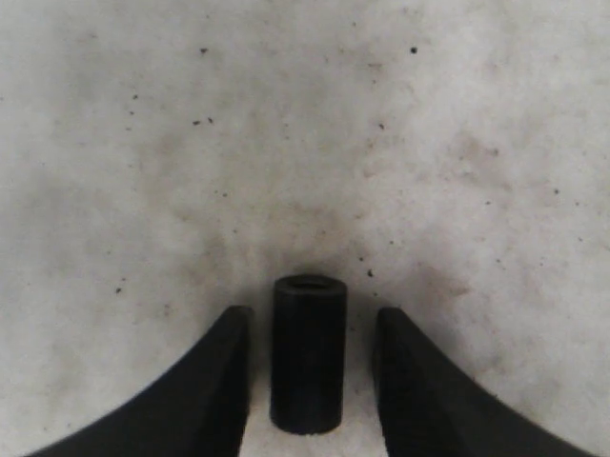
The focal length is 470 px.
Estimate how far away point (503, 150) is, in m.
0.120
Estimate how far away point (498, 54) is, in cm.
11.9
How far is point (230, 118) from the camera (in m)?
0.124
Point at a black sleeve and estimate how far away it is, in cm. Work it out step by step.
Position in the image: (309, 366)
Edge pixels: (304, 434), (311, 275)
Span in the image = √((311 − 304)² + (434 − 275)²) = 159 px
Physical span ≈ 3.7 cm
Depth = focal length × physical span ÷ span in the image = 470 × 3.7 ÷ 159 = 10.9 cm
